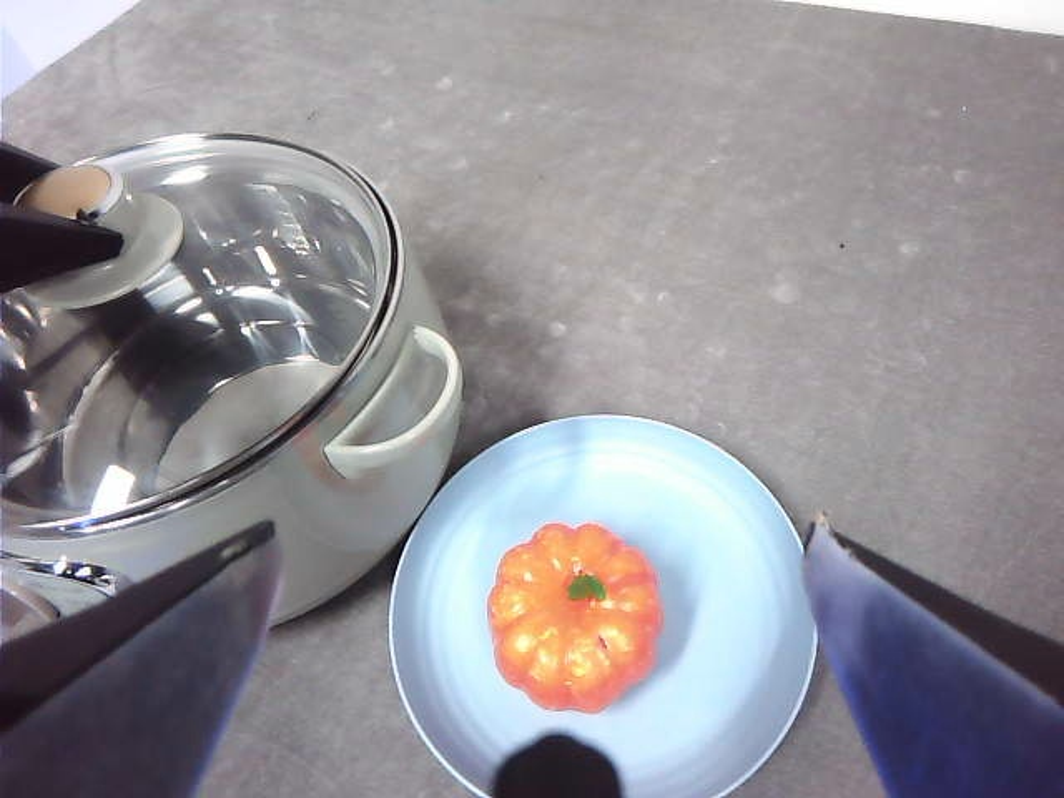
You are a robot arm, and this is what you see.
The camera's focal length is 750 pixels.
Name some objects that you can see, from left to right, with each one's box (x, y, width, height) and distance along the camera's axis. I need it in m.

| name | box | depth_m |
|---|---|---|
| white cooking pot | [0, 135, 462, 487] | 0.455 |
| light blue plate | [389, 416, 427, 382] | 0.345 |
| orange pumpkin | [489, 524, 174, 189] | 0.313 |

